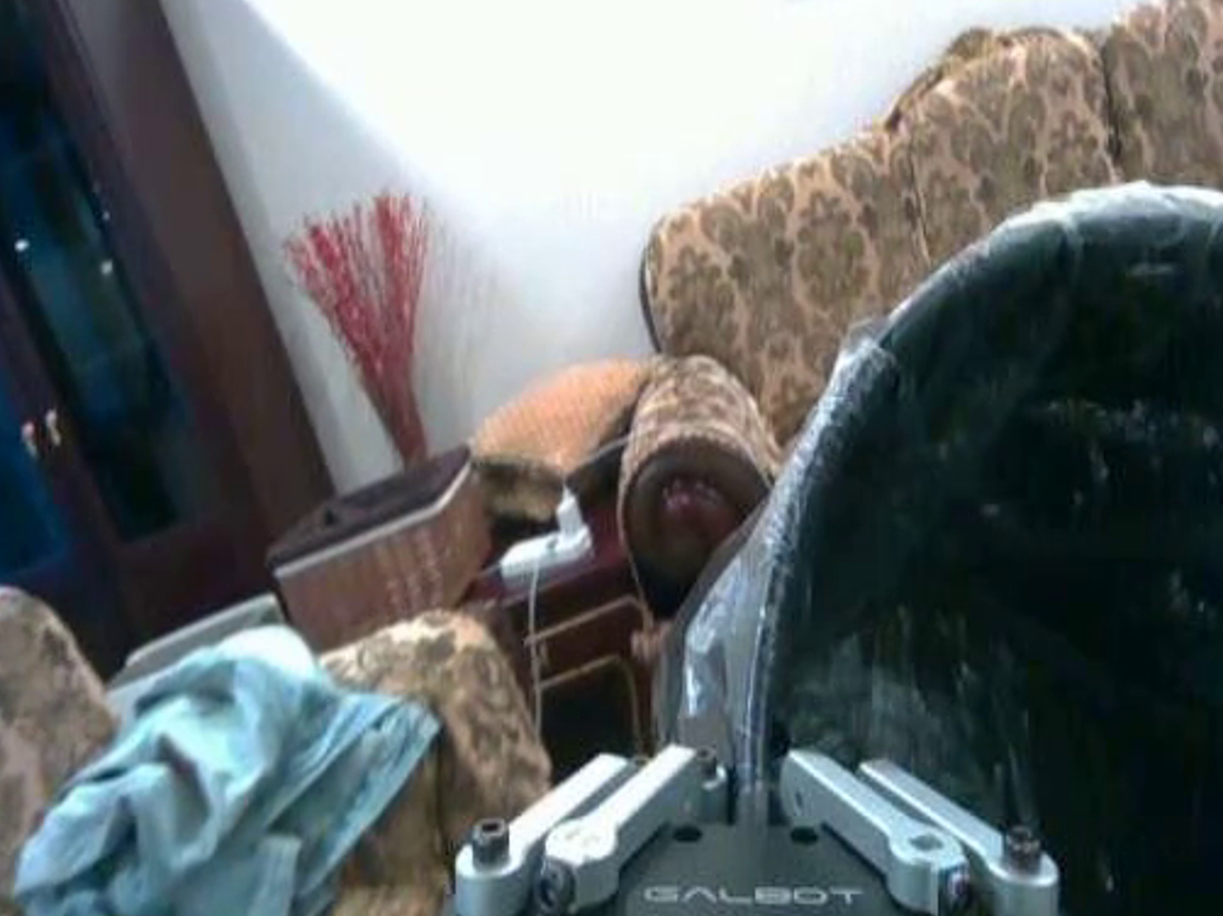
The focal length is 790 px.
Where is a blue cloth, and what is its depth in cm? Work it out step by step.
Pixel: (176, 868)
Endpoints: (96, 761), (323, 912)
Size in the image = √((323 − 96)² + (912 − 761)²) = 273 px
Actual size ≈ 33.5 cm
Depth = focal length × actual size ÷ size in the image = 790 × 33.5 ÷ 273 = 96.9 cm
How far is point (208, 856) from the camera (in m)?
0.94
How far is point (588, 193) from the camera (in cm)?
239.1
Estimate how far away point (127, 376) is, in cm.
208.8
